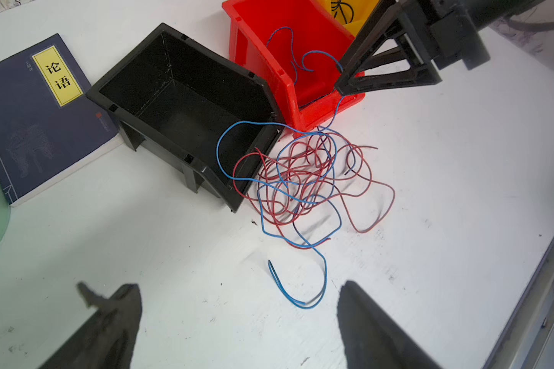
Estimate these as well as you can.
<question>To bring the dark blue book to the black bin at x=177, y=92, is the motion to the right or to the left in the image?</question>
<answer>right</answer>
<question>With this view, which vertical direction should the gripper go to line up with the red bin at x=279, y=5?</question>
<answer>up</answer>
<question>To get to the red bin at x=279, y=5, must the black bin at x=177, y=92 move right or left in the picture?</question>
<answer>right</answer>
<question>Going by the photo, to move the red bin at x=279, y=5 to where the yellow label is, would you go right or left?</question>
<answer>left</answer>
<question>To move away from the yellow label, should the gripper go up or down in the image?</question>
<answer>down</answer>
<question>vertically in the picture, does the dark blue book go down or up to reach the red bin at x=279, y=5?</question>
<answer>up</answer>
